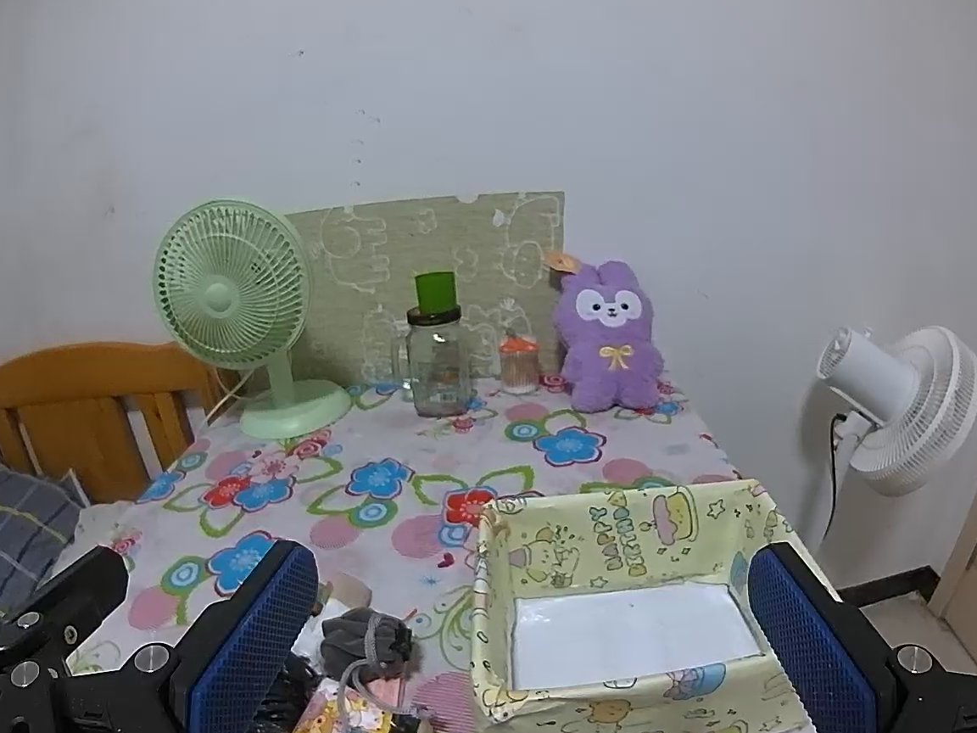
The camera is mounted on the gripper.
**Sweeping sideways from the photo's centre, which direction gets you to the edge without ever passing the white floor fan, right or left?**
left

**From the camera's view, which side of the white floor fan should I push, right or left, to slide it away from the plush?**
left

